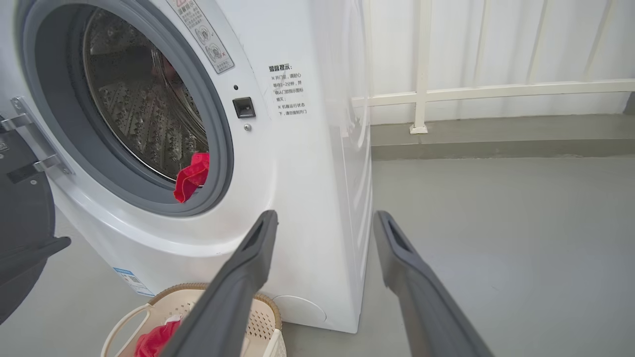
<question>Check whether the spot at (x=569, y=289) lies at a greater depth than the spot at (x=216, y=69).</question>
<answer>Yes.</answer>
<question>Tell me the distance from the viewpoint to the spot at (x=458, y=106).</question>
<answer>0.981 m.</answer>
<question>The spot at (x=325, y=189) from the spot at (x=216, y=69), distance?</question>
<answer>0.167 m.</answer>
